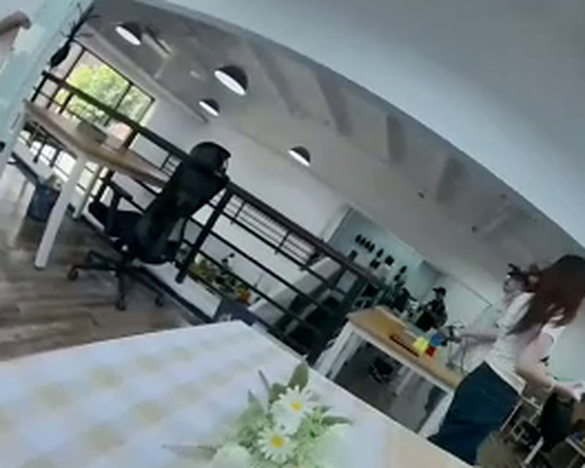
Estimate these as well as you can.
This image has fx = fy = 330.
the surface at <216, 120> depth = 5.52m
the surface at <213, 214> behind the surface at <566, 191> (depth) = 0.82m
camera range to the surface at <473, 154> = 2.33m
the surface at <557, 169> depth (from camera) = 2.11m
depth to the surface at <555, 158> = 2.13m
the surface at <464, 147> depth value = 2.36m
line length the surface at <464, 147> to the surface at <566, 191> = 0.85m
